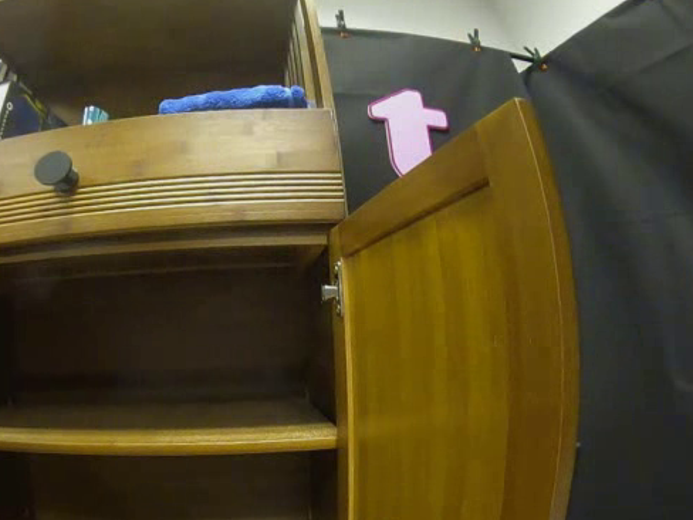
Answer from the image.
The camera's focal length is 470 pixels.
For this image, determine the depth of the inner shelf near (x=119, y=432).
42.5 centimeters
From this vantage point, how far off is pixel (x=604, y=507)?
79.3 centimeters
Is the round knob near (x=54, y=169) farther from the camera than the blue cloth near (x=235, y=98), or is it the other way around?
the blue cloth
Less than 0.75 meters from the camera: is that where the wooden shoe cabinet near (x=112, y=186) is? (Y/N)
Y
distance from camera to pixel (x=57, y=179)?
39.2 centimeters
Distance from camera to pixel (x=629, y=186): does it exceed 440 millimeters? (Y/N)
Y
